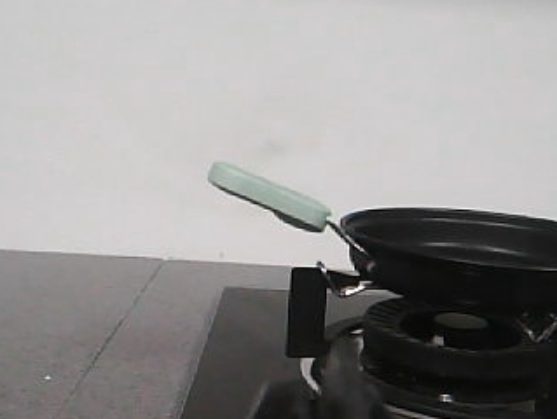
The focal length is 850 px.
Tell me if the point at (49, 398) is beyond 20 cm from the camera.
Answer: yep
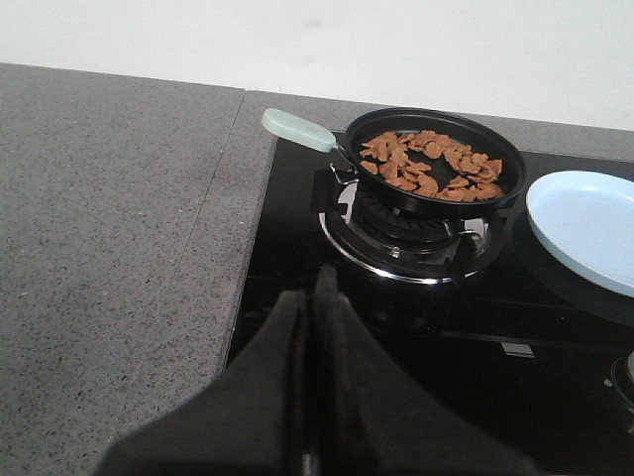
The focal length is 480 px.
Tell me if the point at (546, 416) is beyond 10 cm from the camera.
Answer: yep
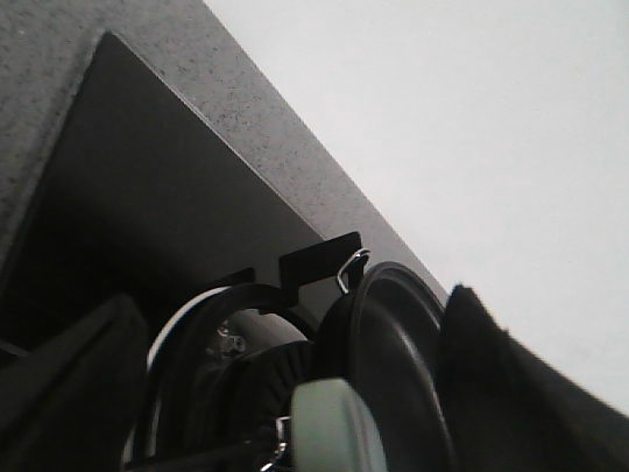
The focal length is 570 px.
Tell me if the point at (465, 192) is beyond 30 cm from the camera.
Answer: yep
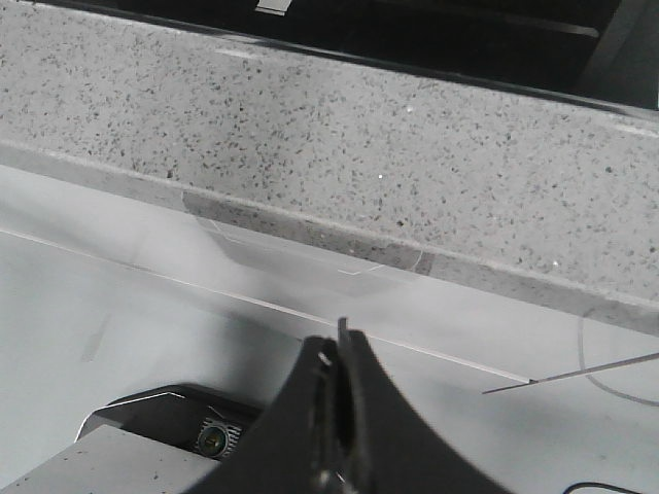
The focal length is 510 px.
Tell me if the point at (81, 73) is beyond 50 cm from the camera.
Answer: nope
